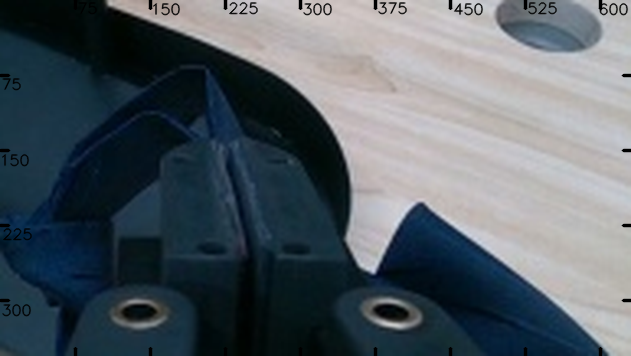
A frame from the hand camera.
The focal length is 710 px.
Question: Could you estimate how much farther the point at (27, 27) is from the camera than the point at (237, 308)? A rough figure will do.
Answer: It's 10 inches deeper.

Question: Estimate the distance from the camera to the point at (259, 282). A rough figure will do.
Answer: It's 3 inches away.

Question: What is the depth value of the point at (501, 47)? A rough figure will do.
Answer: Maybe 14 inches.

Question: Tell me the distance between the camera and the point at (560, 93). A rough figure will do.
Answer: It's 14 inches away.

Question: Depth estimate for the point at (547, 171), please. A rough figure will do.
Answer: Looks like 12 inches.

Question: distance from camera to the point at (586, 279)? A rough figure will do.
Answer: The camera is 11 inches from the point at (586, 279).

